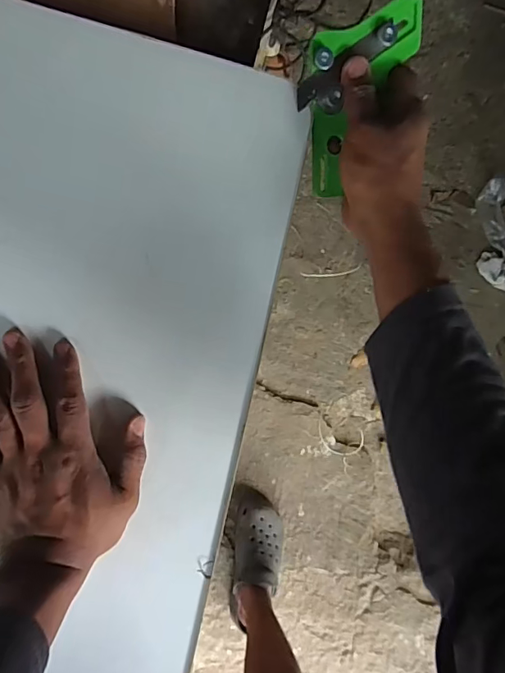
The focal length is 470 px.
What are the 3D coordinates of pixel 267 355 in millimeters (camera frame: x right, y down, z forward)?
(39, 50, 1232)

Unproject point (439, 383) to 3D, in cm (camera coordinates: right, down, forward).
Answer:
(12.4, 3.1, 31.7)

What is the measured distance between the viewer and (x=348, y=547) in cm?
124.6

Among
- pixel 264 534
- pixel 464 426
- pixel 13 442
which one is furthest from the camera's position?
pixel 264 534

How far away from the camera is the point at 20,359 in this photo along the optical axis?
0.350 metres

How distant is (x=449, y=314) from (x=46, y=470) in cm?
31.1

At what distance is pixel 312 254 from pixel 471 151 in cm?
54.6

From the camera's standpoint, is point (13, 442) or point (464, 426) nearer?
point (464, 426)

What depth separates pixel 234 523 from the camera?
118.0cm

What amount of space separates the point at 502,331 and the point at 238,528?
0.884 metres

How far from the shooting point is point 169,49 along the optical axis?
1.195ft

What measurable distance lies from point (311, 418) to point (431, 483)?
95.0cm

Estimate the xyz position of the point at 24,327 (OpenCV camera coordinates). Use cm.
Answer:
(-18.1, -0.8, 36.4)

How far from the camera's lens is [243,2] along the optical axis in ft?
1.330

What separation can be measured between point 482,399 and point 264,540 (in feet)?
3.091

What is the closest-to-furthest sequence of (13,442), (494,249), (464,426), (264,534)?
(464,426), (13,442), (264,534), (494,249)

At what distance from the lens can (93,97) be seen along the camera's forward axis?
37.0 cm

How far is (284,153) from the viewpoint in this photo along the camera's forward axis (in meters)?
0.378

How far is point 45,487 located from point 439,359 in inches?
11.57

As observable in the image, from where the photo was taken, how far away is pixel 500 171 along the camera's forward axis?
1348 millimetres

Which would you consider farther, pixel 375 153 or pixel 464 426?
pixel 375 153

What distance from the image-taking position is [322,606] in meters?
1.214

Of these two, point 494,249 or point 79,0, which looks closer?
point 79,0
